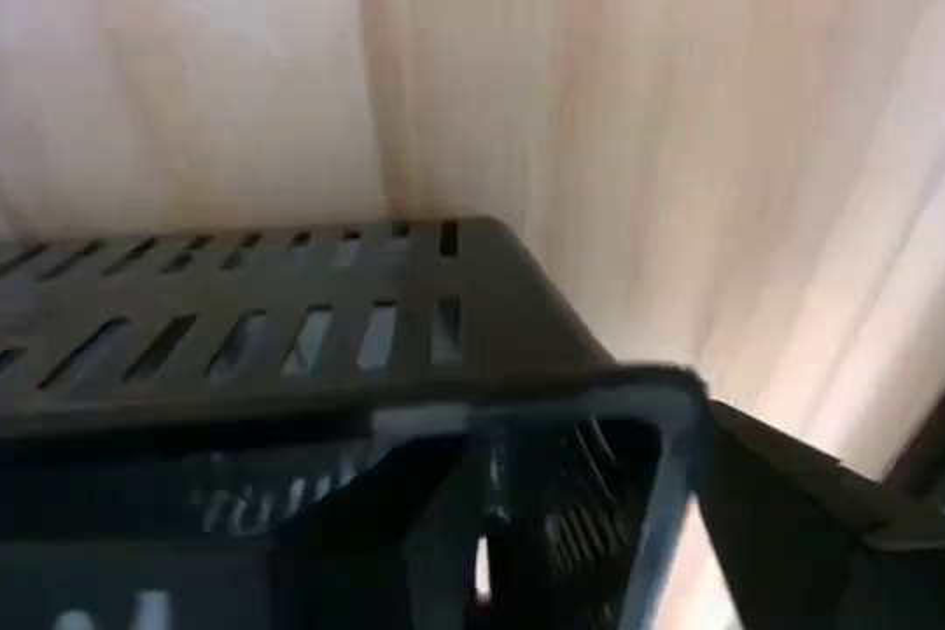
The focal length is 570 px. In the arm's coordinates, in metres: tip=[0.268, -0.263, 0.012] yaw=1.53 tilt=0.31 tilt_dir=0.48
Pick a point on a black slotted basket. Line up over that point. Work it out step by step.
Black slotted basket: at (202, 356)
Spot straight below the gripper: (599, 416)
Gap right in the image: about -0.054 m
Gap up in the image: about 0.038 m
Image right, in the arm's axes = (cos(yaw), sin(yaw)) = (cos(1.53), sin(1.53)) = (0.041, 0.999)
Image up, in the arm's axes = (-sin(yaw), cos(yaw)) = (-0.999, 0.041)
Move = gap right * image right + gap up * image up = -0.054 * (0.041, 0.999) + 0.038 * (-0.999, 0.041) = (-0.040, -0.052) m
Target = tip + move = (0.268, -0.263) + (-0.040, -0.052) = (0.228, -0.315) m
Distance to move = sqrt((-0.040)^2 + (-0.052)^2) = 0.066 m
Lined up before moving (within 0.02 m)? 0.066 >= 0.02, so no
